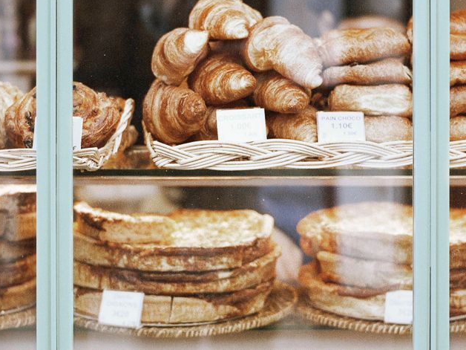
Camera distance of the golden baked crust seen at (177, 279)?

129.5 cm

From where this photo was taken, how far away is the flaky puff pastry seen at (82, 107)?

128.4 cm

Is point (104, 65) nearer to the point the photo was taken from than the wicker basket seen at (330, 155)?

No

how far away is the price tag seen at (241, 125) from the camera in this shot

129.5 cm

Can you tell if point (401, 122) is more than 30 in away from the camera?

Yes

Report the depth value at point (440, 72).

116.5 cm

